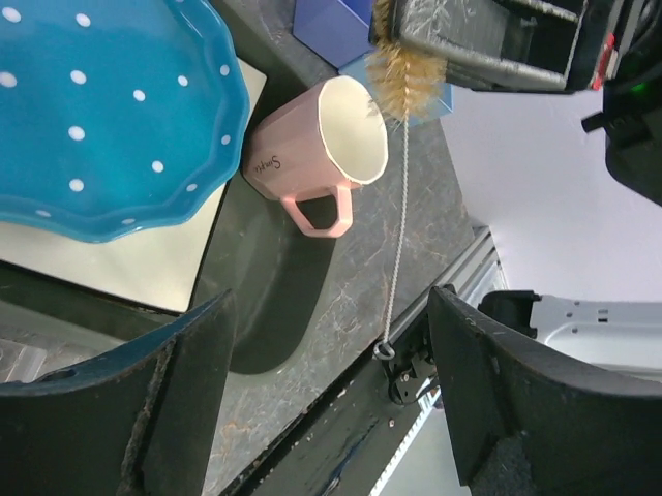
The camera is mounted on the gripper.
range delta the spot at pixel (495,102) minus the spot at pixel (329,121) - 320 millimeters
closest to lens, the spot at pixel (233,115) or the spot at pixel (302,472) - the spot at pixel (233,115)
the spot at pixel (569,466) distance to camera - 62 millimeters
